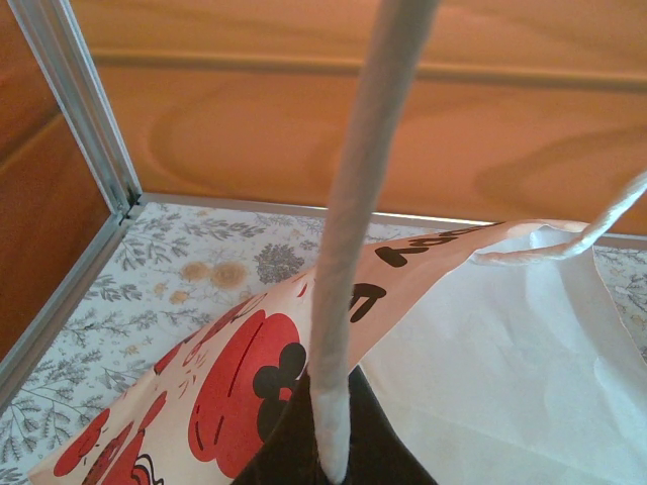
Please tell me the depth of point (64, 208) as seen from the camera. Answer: Maybe 49 cm.
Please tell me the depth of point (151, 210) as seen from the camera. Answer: Maybe 53 cm.
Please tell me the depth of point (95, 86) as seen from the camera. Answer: Maybe 47 cm.
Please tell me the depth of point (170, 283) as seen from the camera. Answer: Maybe 44 cm.
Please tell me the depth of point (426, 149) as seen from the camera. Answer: Maybe 49 cm.
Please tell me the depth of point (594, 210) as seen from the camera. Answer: Maybe 52 cm.
